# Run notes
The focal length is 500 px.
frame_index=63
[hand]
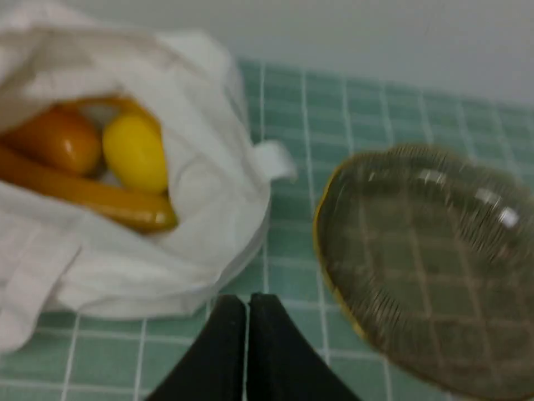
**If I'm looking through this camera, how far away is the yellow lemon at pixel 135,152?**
About 0.378 m.

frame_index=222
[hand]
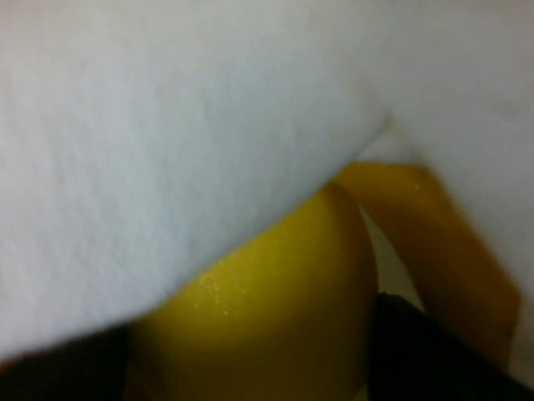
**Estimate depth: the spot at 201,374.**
About 0.103 m.

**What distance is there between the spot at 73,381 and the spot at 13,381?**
About 0.010 m.

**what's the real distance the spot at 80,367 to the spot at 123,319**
About 0.019 m.

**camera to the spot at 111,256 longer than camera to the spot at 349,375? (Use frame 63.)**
No.

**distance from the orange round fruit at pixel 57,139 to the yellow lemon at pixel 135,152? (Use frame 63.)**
About 0.062 m.

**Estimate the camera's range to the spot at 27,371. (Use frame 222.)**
About 0.080 m.

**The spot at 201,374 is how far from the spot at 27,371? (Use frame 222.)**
About 0.035 m.

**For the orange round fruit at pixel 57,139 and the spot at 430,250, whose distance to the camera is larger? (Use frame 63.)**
The spot at 430,250.

